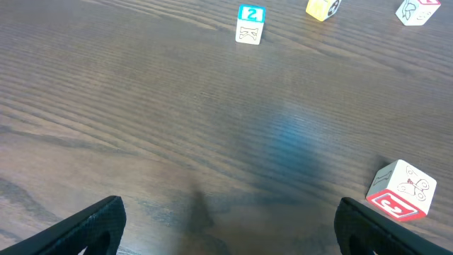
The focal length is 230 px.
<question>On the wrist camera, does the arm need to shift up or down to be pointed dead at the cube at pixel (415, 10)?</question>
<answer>up</answer>
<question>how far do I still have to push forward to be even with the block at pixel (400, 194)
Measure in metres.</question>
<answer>0.055</answer>
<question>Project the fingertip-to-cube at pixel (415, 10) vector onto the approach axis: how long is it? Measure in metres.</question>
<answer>0.268</answer>
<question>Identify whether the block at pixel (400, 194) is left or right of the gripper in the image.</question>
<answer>right</answer>
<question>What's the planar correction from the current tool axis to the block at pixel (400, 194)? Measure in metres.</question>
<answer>right 0.123 / down 0.042</answer>
